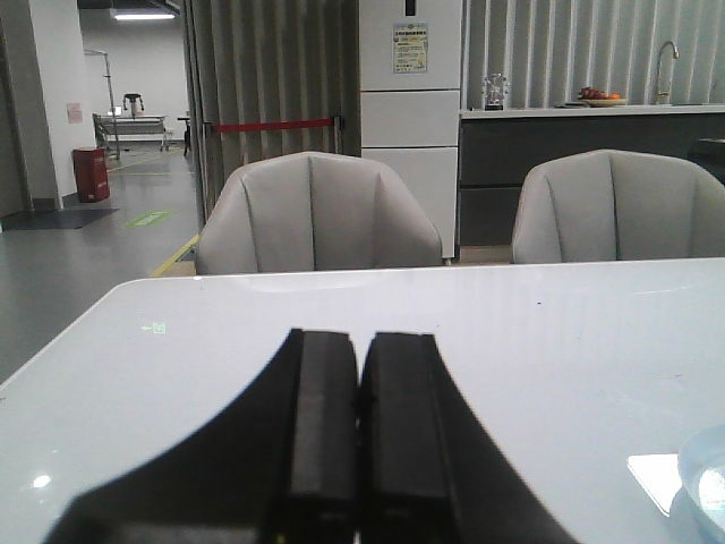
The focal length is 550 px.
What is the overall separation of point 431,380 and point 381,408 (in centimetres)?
1.3

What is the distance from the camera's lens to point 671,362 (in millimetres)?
591

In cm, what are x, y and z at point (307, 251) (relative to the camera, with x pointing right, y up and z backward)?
(-12.0, -0.9, -119.3)

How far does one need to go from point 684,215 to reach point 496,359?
69.9 cm

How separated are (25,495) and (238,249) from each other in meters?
0.714

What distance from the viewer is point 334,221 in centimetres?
119.0

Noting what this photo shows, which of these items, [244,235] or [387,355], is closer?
[387,355]

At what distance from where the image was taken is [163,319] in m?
0.741

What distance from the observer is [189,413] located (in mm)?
513

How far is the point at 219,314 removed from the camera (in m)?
0.751

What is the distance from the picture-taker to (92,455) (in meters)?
0.455

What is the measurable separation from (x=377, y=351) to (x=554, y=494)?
35.5 centimetres

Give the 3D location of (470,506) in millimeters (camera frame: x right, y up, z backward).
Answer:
(14, -33, -70)

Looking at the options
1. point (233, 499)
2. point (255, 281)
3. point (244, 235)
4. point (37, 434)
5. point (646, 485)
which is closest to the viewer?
point (233, 499)

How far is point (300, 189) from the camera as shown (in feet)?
3.913

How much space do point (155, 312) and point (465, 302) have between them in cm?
42.7

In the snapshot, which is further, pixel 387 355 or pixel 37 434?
pixel 37 434

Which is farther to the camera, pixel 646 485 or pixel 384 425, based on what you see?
pixel 646 485

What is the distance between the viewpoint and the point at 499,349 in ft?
2.062

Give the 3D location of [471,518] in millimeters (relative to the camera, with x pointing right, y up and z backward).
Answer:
(13, -33, -69)

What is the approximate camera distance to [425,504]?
7.1cm

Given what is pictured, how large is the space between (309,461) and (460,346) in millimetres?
577

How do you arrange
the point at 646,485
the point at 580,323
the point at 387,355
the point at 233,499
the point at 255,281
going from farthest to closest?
the point at 255,281, the point at 580,323, the point at 646,485, the point at 387,355, the point at 233,499
